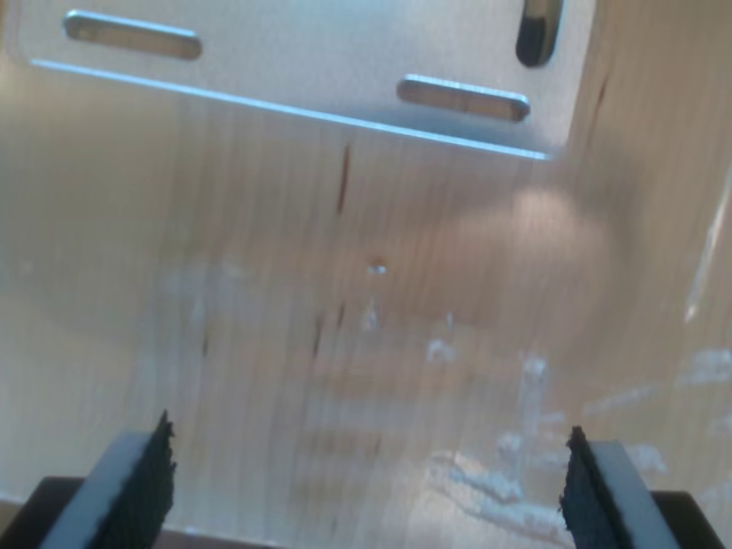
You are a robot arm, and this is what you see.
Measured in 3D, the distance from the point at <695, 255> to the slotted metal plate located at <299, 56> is 4.2 inches.
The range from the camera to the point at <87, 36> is 6.2 inches.
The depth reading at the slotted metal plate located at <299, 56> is 6.2 inches.
